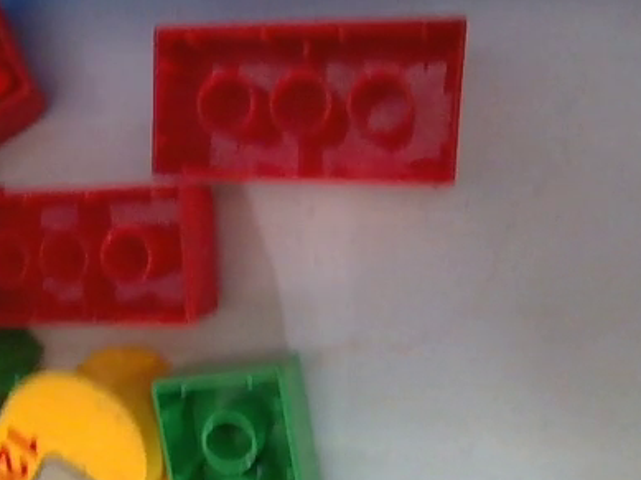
Looking from the camera, where would a wedge on the rounded yellow lego near (73,447) stop it from drifting sideways into the red lego near (285,101), left or right?
a) right b) left
-> a
Which of the rounded yellow lego near (73,447) or the red lego near (285,101) could be slid right, as the camera sees it, without getting any closer to the other?
a) the rounded yellow lego b) the red lego
-> b
